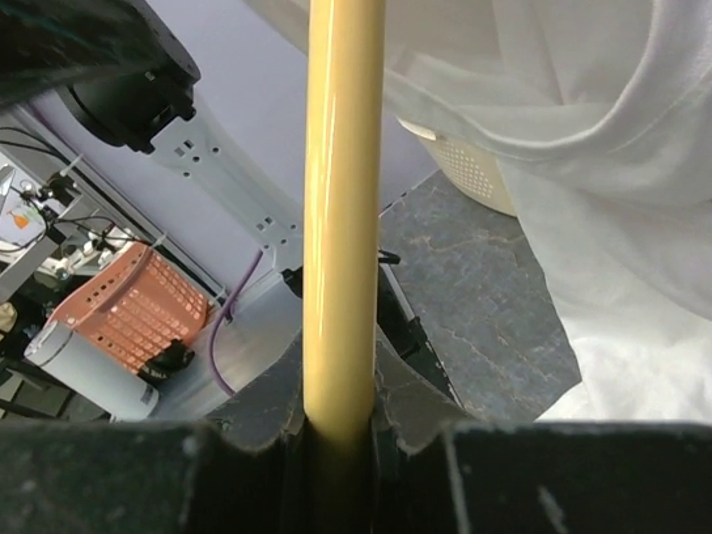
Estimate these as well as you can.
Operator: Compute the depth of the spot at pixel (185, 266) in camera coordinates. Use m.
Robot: Looks like 0.87m.
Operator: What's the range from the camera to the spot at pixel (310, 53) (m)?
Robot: I'd say 0.07m.
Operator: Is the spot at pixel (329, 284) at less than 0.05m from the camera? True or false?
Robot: False
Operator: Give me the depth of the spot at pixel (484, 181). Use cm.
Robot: 59cm or so.
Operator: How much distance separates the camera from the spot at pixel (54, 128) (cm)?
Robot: I'd estimate 74cm.
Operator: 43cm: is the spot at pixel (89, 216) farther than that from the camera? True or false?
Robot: True
